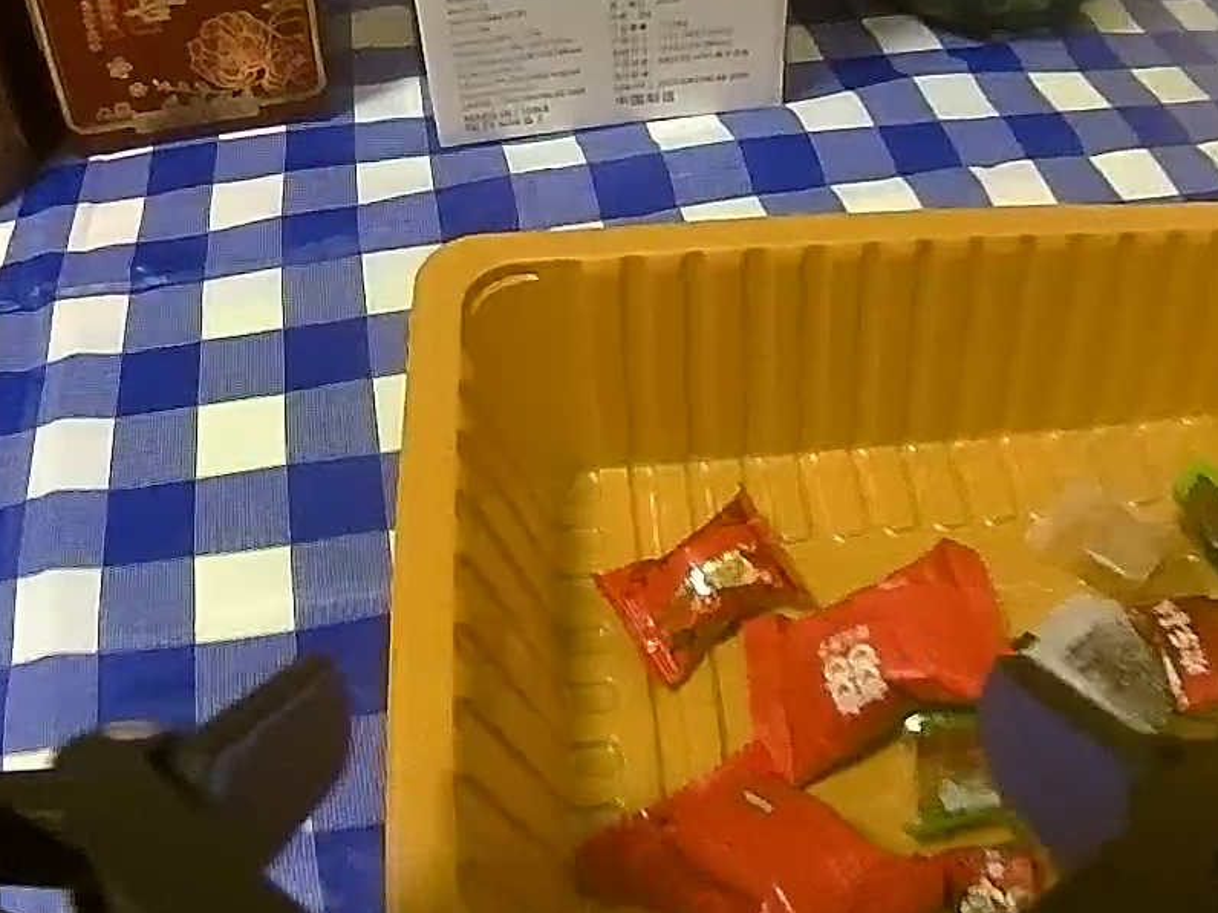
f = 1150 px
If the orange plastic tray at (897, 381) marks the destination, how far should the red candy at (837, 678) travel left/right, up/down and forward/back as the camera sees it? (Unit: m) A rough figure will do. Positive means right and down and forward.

[+0.03, -0.07, +0.07]

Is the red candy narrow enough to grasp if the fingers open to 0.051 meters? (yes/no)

yes

